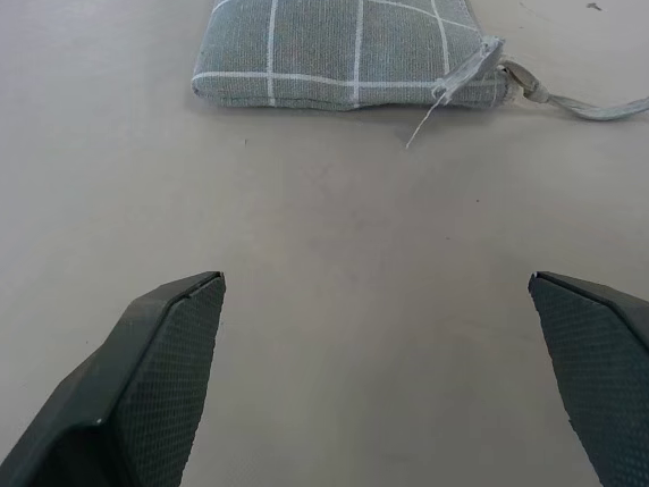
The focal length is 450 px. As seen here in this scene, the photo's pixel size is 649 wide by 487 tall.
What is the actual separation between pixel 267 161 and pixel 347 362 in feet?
0.268

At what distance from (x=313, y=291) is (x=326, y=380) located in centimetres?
2.8

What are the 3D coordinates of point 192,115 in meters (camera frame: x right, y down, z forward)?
(-0.051, -0.050, 0.177)

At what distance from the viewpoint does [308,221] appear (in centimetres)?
14.7

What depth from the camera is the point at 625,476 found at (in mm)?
66

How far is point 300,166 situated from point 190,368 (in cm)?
9.8

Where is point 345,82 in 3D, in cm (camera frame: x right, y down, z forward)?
(0.8, -6.0, 16.8)

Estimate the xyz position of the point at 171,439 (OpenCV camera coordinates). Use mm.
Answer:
(-24, 31, 70)

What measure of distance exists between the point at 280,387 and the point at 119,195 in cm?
9.0

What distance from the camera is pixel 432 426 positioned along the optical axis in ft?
0.333

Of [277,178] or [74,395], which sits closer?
[74,395]

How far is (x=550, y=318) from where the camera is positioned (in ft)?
0.309

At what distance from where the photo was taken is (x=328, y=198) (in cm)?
15.3

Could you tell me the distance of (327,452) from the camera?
0.101m

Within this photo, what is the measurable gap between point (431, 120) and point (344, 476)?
5.13 inches

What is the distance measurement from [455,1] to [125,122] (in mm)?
151

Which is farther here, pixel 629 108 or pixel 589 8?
pixel 589 8

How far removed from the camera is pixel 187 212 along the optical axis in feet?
0.490

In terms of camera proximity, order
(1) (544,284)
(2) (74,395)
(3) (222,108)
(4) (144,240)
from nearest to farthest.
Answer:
(2) (74,395), (1) (544,284), (4) (144,240), (3) (222,108)

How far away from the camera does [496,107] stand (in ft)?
0.584

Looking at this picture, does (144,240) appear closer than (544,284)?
No

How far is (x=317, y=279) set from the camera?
13.3 cm

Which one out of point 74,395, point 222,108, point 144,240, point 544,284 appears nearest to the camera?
point 74,395
